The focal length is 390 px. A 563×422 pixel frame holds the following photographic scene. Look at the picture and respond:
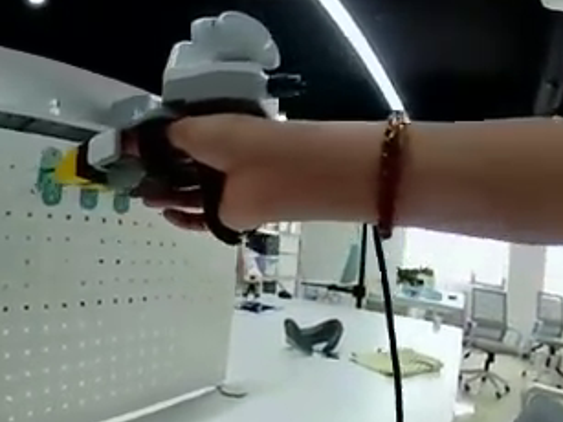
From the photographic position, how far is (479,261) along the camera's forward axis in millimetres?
5137

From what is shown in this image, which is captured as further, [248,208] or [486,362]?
[486,362]

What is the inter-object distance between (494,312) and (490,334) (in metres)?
0.22

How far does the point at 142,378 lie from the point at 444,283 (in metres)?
5.48

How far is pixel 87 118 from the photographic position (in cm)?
302.5

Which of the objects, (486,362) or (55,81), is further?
(486,362)

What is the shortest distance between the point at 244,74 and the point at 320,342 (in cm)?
92.4

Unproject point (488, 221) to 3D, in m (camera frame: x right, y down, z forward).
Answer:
(0.105, -0.002, 0.176)

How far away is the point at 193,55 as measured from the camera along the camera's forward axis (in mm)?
246

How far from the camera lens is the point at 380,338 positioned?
4.304 ft

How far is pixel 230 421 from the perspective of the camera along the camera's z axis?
1.698 feet

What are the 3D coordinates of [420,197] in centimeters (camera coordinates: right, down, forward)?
(6.7, -1.0, 18.0)

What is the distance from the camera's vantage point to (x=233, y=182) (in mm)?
217

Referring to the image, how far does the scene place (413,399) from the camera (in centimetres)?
70.8

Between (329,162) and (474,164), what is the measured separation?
72 millimetres

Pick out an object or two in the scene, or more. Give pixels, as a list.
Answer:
- green hooks (118, 200)

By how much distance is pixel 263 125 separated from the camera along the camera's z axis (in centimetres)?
20.9
